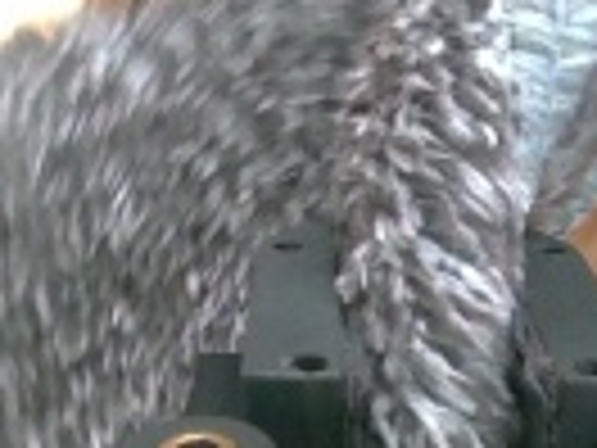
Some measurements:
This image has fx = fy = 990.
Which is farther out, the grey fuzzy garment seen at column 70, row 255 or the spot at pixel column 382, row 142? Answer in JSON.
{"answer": "grey fuzzy garment seen at column 70, row 255"}
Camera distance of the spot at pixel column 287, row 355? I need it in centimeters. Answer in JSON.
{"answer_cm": 8.5}
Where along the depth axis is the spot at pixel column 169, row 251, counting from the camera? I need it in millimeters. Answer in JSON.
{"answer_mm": 129}
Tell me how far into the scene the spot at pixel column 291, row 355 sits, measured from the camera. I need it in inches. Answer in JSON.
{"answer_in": 3.3}
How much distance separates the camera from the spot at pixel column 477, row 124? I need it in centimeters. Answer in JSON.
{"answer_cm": 10.0}
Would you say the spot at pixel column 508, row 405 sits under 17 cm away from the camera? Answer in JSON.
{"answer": true}
